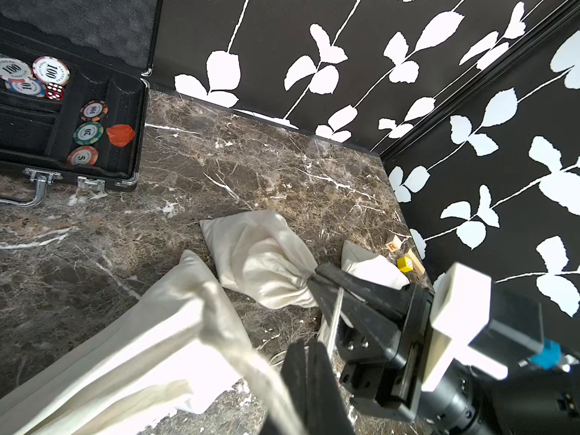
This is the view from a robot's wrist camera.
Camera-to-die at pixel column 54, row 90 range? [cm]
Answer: 38.6
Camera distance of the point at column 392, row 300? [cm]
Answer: 20.9
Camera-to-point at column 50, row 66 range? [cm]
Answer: 39.5
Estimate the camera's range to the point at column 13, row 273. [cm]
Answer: 30.3
